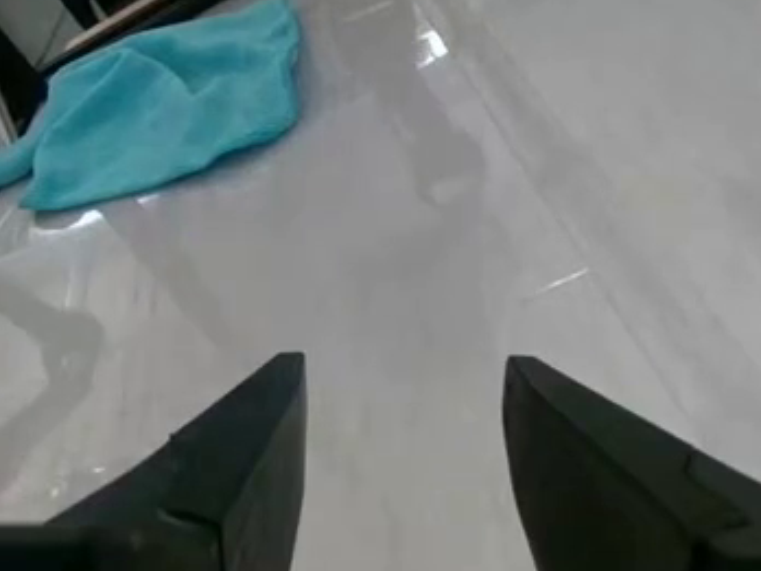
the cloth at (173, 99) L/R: Left
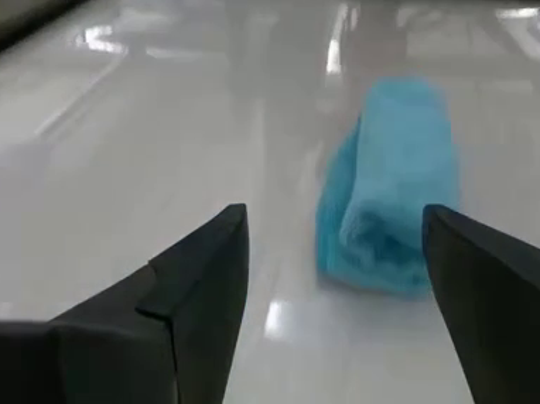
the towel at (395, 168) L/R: Right
